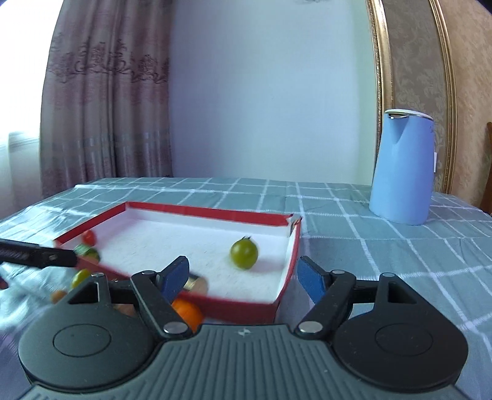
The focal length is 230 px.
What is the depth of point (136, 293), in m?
0.074
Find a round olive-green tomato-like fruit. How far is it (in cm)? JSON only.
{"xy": [243, 250], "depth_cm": 25.9}
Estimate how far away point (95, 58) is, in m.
0.756
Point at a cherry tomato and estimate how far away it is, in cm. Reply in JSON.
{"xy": [88, 236], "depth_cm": 29.5}
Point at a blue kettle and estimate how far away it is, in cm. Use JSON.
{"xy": [403, 174], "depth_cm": 37.5}
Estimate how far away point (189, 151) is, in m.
1.400
